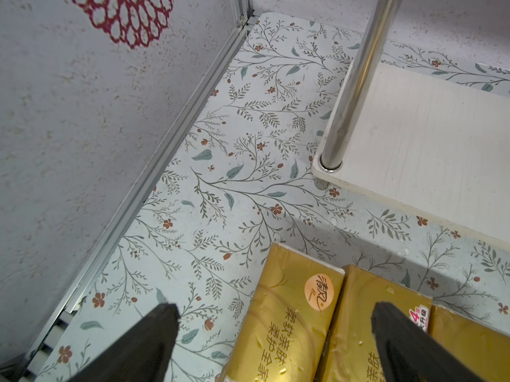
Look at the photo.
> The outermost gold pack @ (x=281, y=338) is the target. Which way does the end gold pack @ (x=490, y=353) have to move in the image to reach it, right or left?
left
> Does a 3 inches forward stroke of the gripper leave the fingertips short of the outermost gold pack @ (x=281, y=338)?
No
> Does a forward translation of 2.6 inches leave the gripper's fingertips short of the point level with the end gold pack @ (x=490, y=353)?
No
